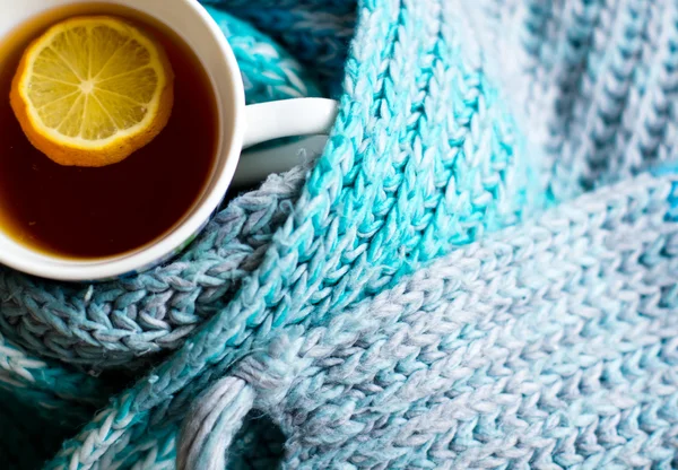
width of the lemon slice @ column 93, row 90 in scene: 53 mm
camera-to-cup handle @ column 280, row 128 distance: 330 mm
